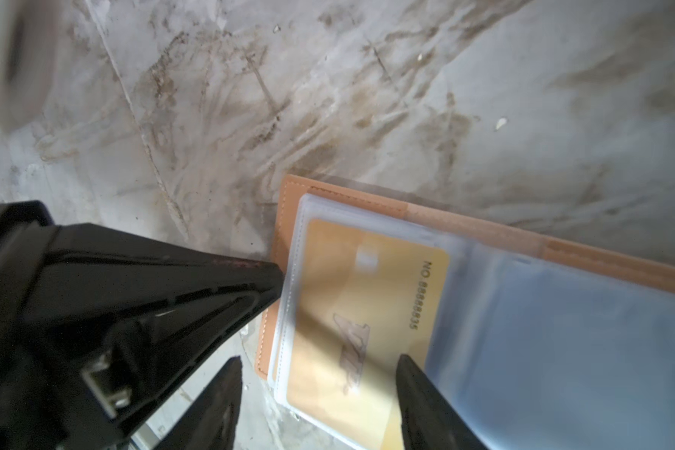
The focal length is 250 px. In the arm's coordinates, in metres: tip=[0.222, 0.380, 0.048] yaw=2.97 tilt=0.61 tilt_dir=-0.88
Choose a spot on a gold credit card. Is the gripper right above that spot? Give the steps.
Gold credit card: at (354, 315)
Spot straight below the gripper: (338, 349)
Gap right in the image ≈ 0.006 m
Gap up in the image ≈ 0.015 m
Image right, in the arm's axes = (cos(yaw), sin(yaw)) = (cos(2.97), sin(2.97)) = (-0.985, 0.171)
Image up, in the arm's axes = (-sin(yaw), cos(yaw)) = (-0.171, -0.985)
Move = gap right × image right + gap up × image up = 0.006 × (-0.985, 0.171) + 0.015 × (-0.171, -0.985) = (-0.008, -0.014) m
New position = tip + move = (0.222, 0.380) + (-0.008, -0.014) = (0.214, 0.366) m
Length of the move = √((-0.008)² + (-0.014)²) = 0.016 m
Lined up (within 0.02 m)? 0.016 < 0.02, so yes
